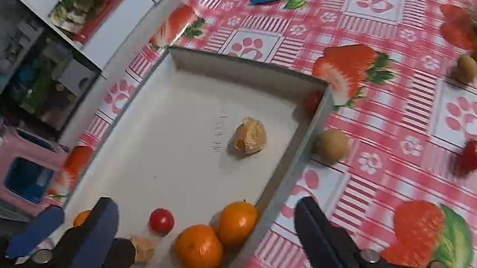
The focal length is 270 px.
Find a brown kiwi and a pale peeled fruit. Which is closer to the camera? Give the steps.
Brown kiwi: at (332, 145), depth ≈ 19.0 cm
Pale peeled fruit: at (250, 136), depth ≈ 22.2 cm
Compare the depths: 19.0 < 22.2
Closer to the camera: brown kiwi
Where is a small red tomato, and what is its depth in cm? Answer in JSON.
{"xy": [162, 220], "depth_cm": 23.0}
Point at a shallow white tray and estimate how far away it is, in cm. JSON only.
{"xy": [185, 77], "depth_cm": 33.3}
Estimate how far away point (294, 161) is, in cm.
18.5
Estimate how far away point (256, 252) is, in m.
0.20
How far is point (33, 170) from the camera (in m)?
1.05
